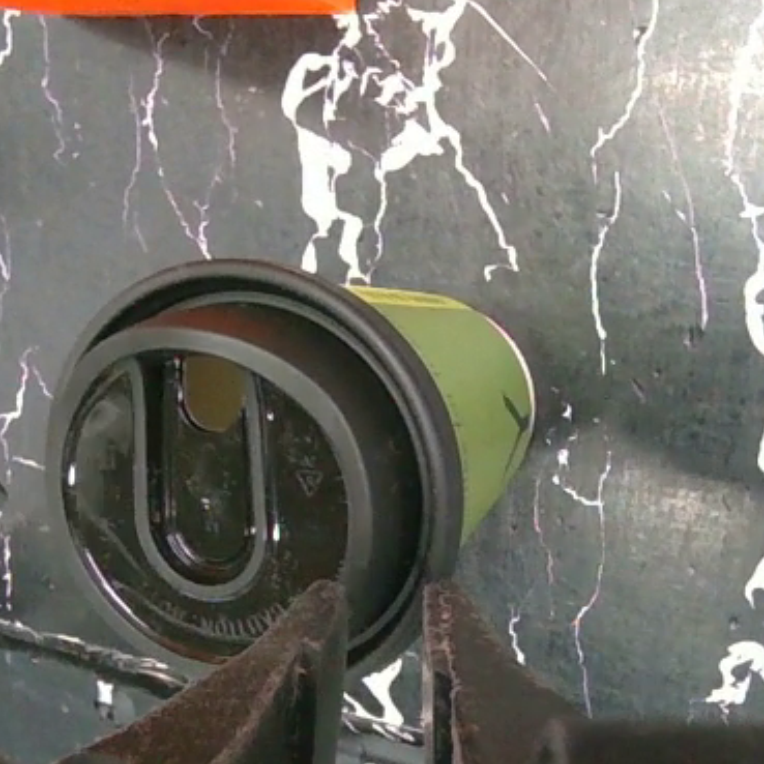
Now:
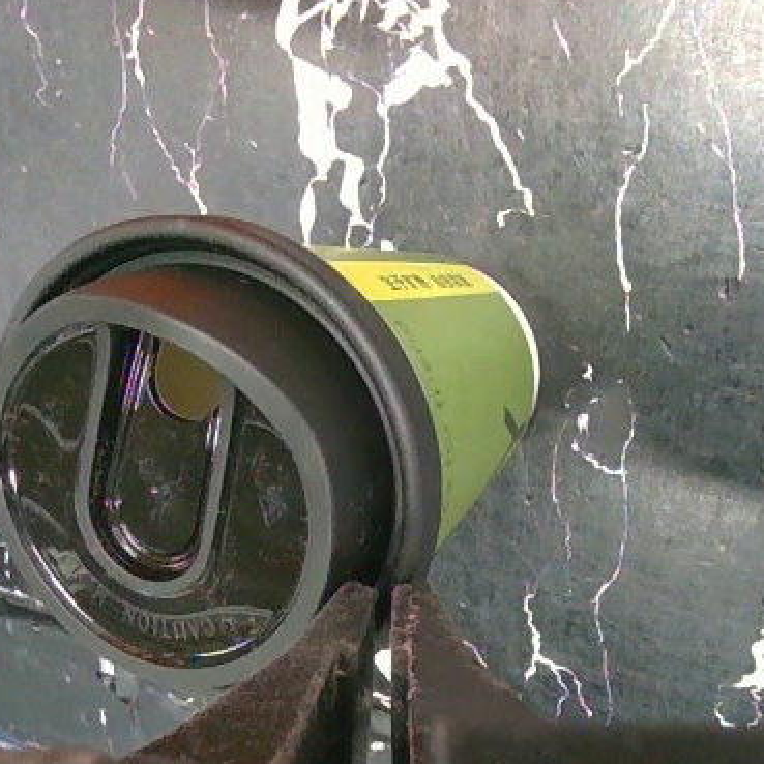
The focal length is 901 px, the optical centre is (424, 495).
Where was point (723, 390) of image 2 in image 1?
[690, 427]
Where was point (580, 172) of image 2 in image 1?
[559, 233]
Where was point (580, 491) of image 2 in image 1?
[561, 521]
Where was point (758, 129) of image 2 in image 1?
[717, 196]
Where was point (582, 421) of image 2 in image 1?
[562, 456]
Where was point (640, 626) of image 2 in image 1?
[617, 646]
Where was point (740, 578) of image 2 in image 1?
[708, 600]
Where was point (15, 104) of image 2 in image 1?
[33, 164]
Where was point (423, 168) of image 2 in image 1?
[416, 227]
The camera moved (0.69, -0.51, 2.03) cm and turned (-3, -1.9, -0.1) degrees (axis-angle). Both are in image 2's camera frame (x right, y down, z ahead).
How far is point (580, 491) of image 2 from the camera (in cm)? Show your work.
In image 1: (561, 521)
Lens distortion: small
Corrected for the turn = (561, 521) rotated by (3, 1.9, 0.1) degrees = (592, 474)
Disparity in y = 474 - 491 = -17 px
Pixels from centre = 474 - 495 = -21 px
Depth = (focal length * move down - pixels from centre * move ahead) / disparity = (901 * (-0.51) - (-21) * 2.03) / (-17) = (-459.51 - (-42.63)) / (-17) = -416.88 / (-17) = 24.5 cm
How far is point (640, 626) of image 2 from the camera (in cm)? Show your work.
In image 1: (617, 646)
Lens distortion: small
Corrected for the turn = (617, 646) rotated by (3, 1.9, 0.1) degrees = (647, 599)
Disparity in y = 599 - 626 = -27 px
Pixels from centre = 599 - 495 = 104 px
Depth = (focal length * move down - pixels from centre * move ahead) / disparity = (901 * (-0.51) - 104 * 2.03) / (-27) = (-459.51 - 211.12) / (-27) = -670.63 / (-27) = 24.8 cm
